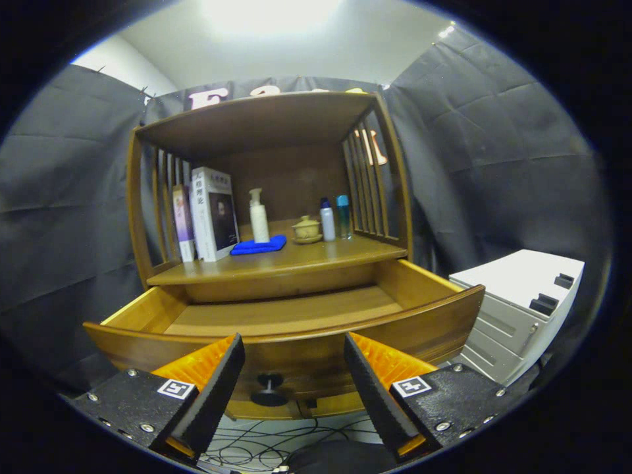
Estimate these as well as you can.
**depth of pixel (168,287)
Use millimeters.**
Around 381 mm.

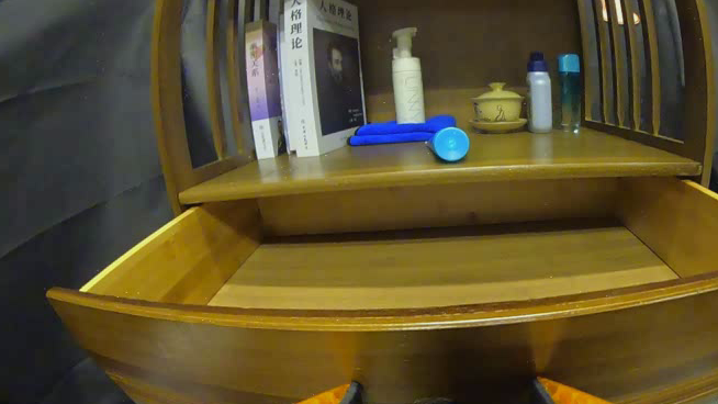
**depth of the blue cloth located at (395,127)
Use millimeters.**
Around 483 mm.

